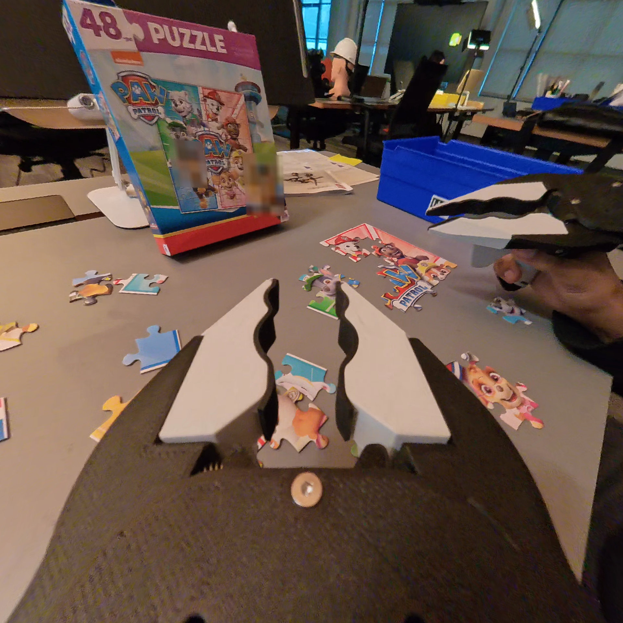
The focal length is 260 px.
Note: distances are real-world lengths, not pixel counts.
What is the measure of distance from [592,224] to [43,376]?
0.439 metres

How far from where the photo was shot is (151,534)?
4.4 centimetres

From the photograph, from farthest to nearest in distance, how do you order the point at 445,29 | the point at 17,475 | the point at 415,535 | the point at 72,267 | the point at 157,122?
1. the point at 445,29
2. the point at 72,267
3. the point at 157,122
4. the point at 17,475
5. the point at 415,535

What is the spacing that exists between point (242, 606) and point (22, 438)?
21.8cm

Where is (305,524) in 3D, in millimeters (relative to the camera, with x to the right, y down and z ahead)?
(-1, 37, 46)

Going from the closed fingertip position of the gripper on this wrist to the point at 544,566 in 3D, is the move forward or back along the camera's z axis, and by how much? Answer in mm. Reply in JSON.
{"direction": "back", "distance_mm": 109}

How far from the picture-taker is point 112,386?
19.7cm

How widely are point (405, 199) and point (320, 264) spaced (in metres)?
0.272

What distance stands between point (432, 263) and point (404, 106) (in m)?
2.230

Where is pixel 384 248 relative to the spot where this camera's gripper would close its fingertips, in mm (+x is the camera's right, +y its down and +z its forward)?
(110, -80, 242)

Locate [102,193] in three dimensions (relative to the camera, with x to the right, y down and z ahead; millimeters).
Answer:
(-345, -194, 431)

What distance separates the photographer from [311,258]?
356 mm

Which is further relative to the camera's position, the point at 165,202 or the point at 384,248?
the point at 384,248

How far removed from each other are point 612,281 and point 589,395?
0.103 meters

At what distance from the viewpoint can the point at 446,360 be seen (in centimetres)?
24.7

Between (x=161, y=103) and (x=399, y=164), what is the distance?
38.1 centimetres

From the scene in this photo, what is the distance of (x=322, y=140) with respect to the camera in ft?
8.735

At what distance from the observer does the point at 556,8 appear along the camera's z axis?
4384 millimetres

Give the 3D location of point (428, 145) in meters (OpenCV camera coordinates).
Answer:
(0.254, -0.362, 0.569)

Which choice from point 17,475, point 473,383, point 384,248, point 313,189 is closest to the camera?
point 17,475

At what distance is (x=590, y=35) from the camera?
4.308 metres

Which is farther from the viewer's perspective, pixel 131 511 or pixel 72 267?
pixel 72 267

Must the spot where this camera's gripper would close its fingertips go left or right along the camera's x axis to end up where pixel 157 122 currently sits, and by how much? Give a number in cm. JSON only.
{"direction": "left", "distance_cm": 15.7}

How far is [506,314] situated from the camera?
305 mm

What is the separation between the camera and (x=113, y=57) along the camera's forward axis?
23.4cm

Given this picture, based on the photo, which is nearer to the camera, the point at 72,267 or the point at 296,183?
the point at 72,267

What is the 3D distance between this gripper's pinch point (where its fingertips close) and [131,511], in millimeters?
120
